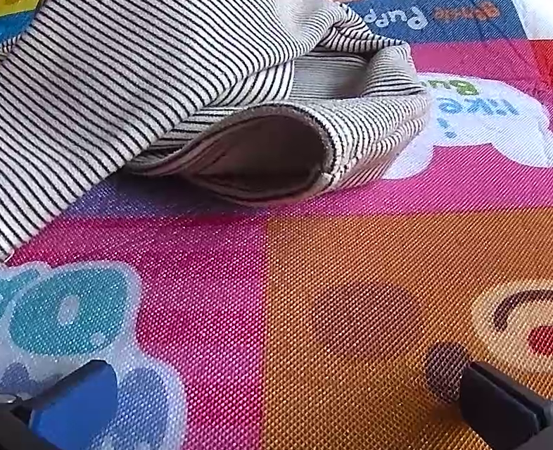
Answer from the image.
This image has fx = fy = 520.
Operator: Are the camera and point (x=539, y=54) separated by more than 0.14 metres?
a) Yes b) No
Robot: a) Yes
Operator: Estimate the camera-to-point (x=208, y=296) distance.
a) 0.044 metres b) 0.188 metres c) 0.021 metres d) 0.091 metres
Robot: b) 0.188 metres
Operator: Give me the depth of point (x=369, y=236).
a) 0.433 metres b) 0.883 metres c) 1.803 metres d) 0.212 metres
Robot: d) 0.212 metres
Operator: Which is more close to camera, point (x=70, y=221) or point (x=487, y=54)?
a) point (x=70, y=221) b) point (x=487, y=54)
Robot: a) point (x=70, y=221)
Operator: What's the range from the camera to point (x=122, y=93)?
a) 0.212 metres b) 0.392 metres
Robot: a) 0.212 metres
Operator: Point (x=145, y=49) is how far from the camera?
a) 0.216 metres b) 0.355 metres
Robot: a) 0.216 metres
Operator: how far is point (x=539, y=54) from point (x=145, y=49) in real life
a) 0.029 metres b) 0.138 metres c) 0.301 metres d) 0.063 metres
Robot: c) 0.301 metres
